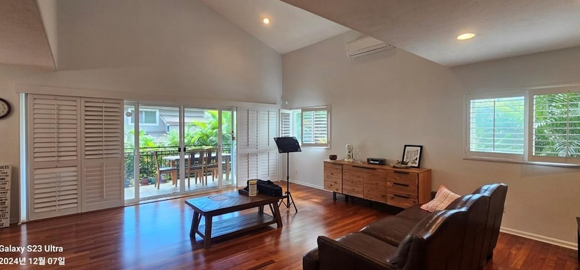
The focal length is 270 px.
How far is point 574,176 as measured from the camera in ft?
8.98

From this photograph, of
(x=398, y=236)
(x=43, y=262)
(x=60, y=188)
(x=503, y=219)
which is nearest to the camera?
(x=398, y=236)

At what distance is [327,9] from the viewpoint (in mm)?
2079

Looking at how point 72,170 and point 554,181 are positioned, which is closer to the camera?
point 554,181

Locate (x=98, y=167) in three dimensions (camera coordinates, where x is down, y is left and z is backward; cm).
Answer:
(52, 306, -451)

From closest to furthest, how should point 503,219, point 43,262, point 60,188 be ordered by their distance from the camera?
point 43,262 → point 503,219 → point 60,188

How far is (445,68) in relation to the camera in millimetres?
3848

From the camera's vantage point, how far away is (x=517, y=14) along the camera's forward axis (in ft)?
6.67

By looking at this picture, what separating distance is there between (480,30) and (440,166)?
2.18 meters

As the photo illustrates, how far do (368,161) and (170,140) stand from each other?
12.0 ft

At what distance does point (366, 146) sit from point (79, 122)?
4712 mm

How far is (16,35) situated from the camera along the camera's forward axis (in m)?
2.07

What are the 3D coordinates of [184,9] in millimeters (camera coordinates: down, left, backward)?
(-2429, 2029, -5361)

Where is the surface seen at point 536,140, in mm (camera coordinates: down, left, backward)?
(60, -2738, -2881)

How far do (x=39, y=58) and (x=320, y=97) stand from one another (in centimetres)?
440

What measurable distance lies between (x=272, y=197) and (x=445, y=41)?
8.97 feet

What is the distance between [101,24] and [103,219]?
3.07m

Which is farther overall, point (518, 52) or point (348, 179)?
point (348, 179)

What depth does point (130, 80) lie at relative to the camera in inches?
188

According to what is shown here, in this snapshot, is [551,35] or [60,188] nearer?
[551,35]

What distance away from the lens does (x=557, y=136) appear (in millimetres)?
2288

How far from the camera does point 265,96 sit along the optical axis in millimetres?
6504

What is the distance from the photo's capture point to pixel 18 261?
285cm
